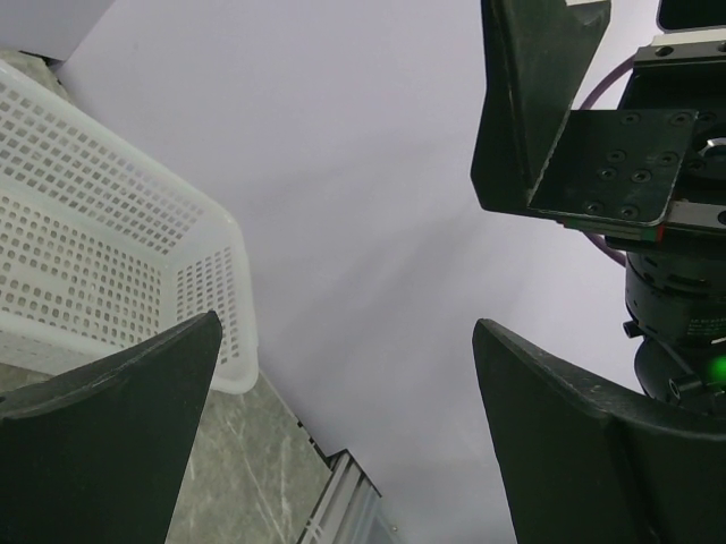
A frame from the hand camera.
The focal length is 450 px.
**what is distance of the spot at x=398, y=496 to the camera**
67.7 cm

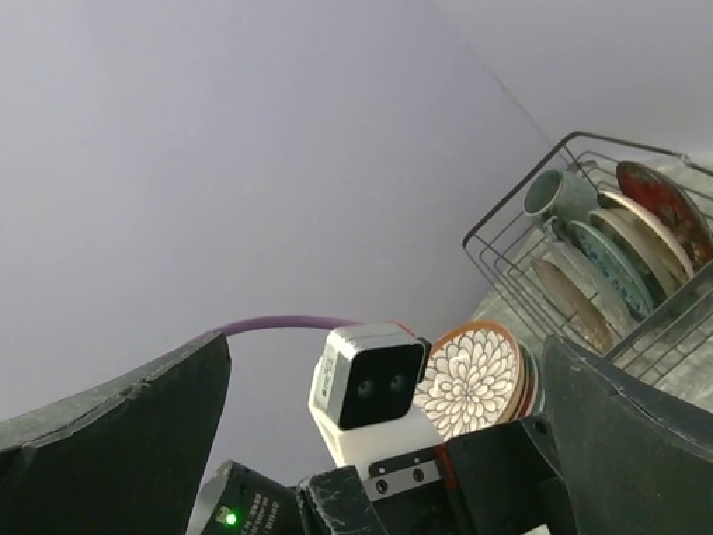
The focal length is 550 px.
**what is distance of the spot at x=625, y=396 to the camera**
9.4 cm

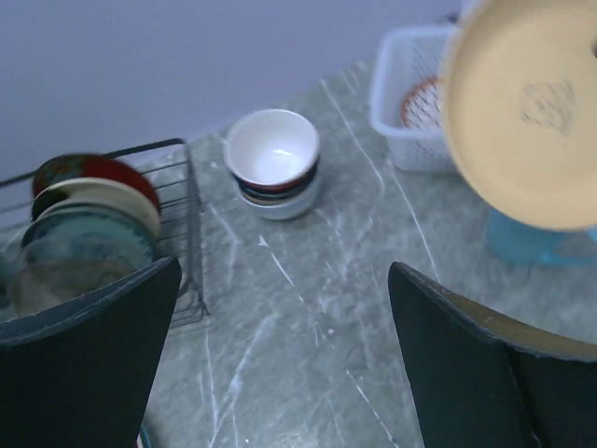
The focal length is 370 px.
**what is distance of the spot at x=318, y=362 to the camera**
40.3 cm

